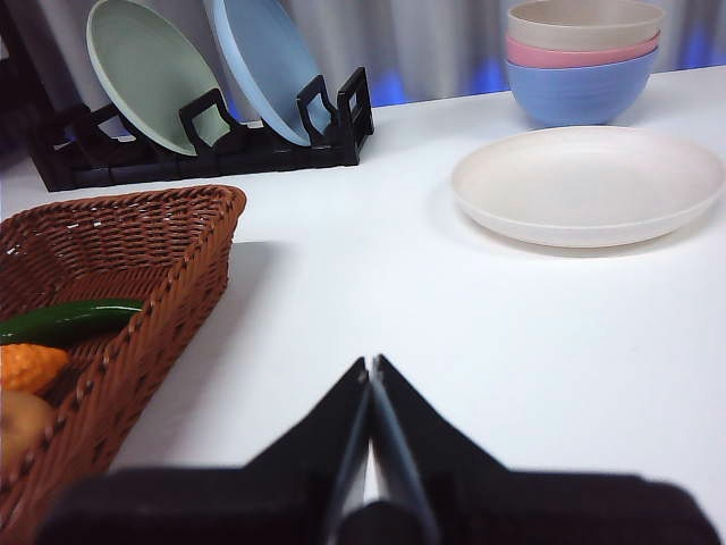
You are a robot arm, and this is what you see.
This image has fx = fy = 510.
does the camera sit more than 53 centimeters from the basket at x=170, y=244 no
Give the depth of the cream plate at x=588, y=184 relative to the camera. about 43.6 centimeters
Which of the corn at x=32, y=366 and the potato at x=17, y=422 is at the front, depth-wise? the potato
In this image, is point x=322, y=22 over 130 centimeters away from the camera? no
What's the depth to the rack at x=204, y=148? about 60.1 centimeters
Which is at less depth: point x=480, y=61 or the cucumber at x=68, y=320? the cucumber at x=68, y=320
